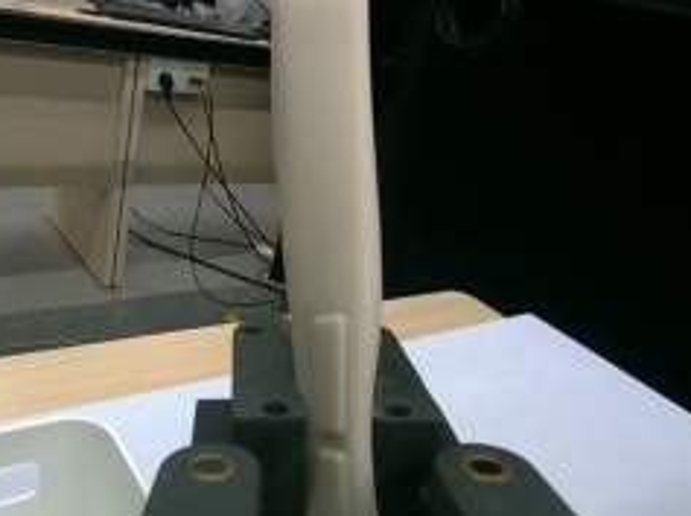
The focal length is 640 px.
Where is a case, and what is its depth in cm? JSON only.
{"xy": [328, 266], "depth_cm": 8.1}
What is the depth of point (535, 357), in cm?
63.5
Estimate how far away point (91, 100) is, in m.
1.541
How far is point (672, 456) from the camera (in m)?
0.533
